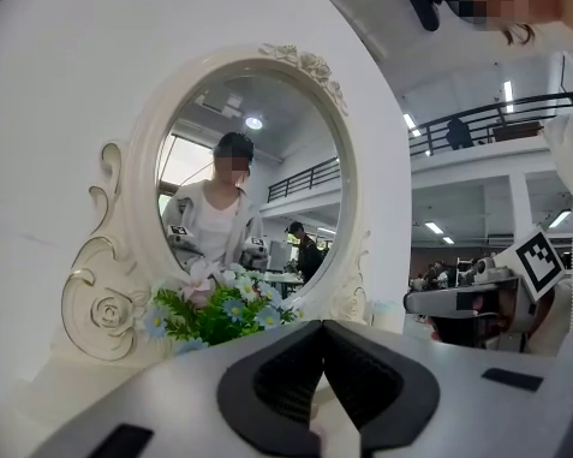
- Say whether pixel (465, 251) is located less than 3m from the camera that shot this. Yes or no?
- no
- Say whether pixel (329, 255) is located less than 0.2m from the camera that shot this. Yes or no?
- no
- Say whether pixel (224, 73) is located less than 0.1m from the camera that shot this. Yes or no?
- no
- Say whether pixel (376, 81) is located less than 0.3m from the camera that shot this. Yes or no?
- no
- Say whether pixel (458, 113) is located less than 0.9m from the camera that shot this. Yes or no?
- no
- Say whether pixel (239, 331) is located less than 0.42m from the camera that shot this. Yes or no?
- yes
